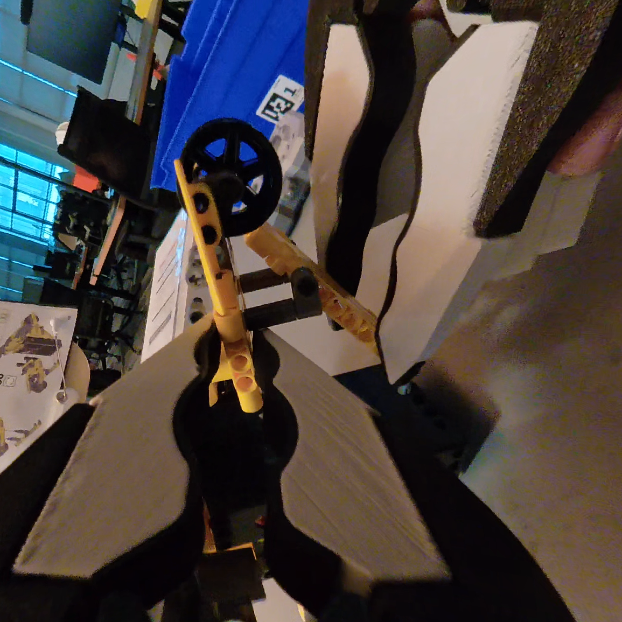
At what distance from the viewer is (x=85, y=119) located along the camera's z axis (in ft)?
6.487

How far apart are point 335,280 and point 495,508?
109mm

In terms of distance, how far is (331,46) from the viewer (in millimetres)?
150

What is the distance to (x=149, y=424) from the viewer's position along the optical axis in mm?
85

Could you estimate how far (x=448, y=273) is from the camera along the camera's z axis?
12.5cm

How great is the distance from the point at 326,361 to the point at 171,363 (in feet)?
0.638

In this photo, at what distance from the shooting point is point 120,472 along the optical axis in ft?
0.237

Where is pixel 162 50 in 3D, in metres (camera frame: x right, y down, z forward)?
(-1.471, -2.443, 4.386)

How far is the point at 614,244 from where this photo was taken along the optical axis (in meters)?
0.178

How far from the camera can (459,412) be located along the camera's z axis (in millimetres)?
202

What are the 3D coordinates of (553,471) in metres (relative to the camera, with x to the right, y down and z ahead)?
(0.084, 0.059, 0.164)

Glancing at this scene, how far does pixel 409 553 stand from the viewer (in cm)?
6.5

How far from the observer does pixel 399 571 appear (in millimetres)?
63

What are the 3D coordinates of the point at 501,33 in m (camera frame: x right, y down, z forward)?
(0.037, -0.054, 0.105)
